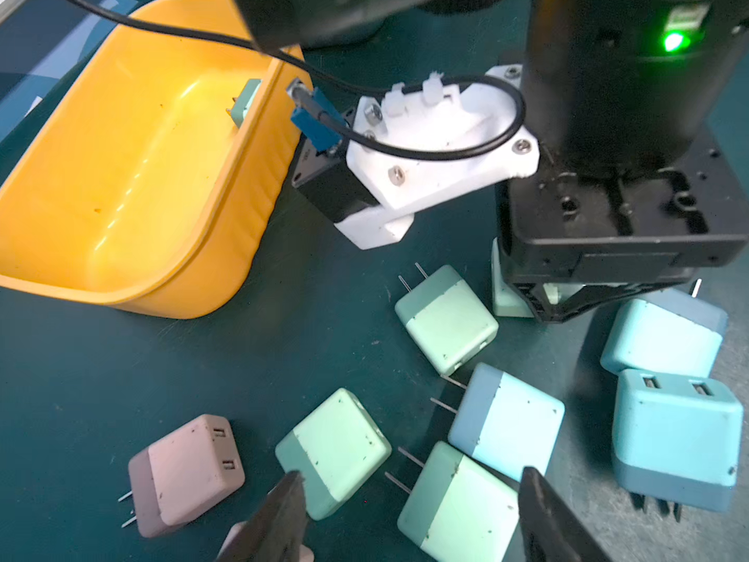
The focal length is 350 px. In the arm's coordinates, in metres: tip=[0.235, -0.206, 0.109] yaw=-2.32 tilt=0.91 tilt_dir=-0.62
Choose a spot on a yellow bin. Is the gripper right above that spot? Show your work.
Yellow bin: at (219, 259)
Going straight down, the gripper lands at: (439, 455)
Gap right in the image: about -0.120 m
Gap up in the image: about 0.093 m
Image right, in the arm's axes = (cos(yaw), sin(yaw)) = (cos(-2.32), sin(-2.32)) = (-0.681, -0.732)
Image up, in the arm's axes = (-sin(yaw), cos(yaw)) = (0.732, -0.681)
Move = gap right * image right + gap up * image up = -0.120 * (-0.681, -0.732) + 0.093 * (0.732, -0.681) = (0.150, 0.025) m
New position = tip + move = (0.235, -0.206) + (0.150, 0.025) = (0.385, -0.181) m
Distance to move = sqrt(0.150^2 + 0.025^2) = 0.152 m
Lined up (within 0.02 m)? 0.152 >= 0.02, so no
